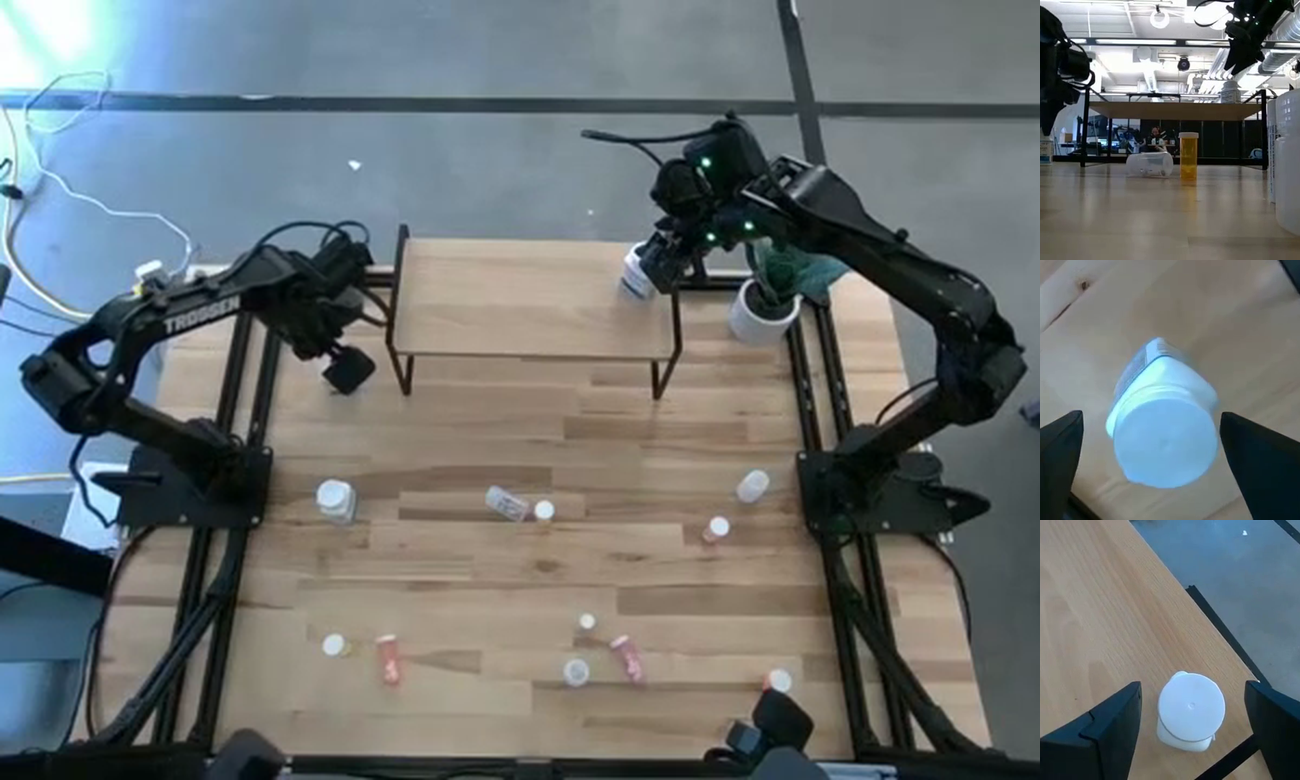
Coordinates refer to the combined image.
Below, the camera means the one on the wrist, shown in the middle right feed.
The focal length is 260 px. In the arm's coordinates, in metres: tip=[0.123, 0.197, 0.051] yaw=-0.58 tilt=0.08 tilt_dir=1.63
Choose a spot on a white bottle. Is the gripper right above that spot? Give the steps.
White bottle: pixel (1161, 425)
Spot straight below the gripper: (1157, 424)
Error right in the picture ≈ 0.000 m
Error up in the picture ≈ 0.009 m
Picture right, in the arm's axes = (cos(yaw), sin(yaw)) = (cos(-0.58), sin(-0.58)) = (0.836, -0.548)
Picture up, in the arm's axes = (-sin(yaw), cos(yaw)) = (0.548, 0.836)
Move = error right × picture right + error up × picture up = 0.000 × (0.836, -0.548) + 0.009 × (0.548, 0.836) = (0.005, 0.008) m
Target = tip + move = (0.123, 0.197) + (0.005, 0.008) = (0.128, 0.205) m
Distance to move = √(0.005² + 0.008²) = 0.009 m
Lined up (within 0.02 m)? 0.009 < 0.02, so yes
